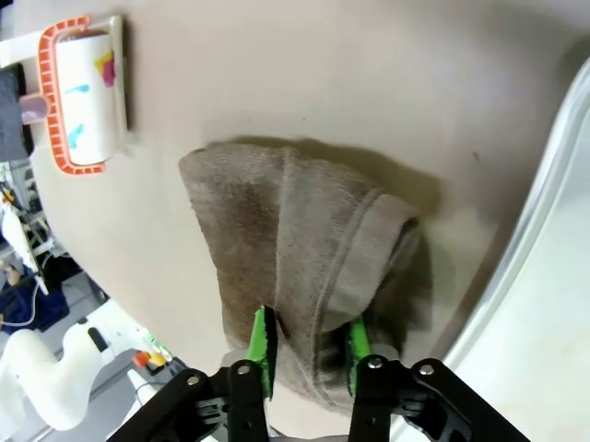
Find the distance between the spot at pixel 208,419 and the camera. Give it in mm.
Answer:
92 mm
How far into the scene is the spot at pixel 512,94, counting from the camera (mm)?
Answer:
110 mm
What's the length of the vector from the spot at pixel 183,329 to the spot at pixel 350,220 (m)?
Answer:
0.328 m
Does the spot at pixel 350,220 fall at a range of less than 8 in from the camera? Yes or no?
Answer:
yes
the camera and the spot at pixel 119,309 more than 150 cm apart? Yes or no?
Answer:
no
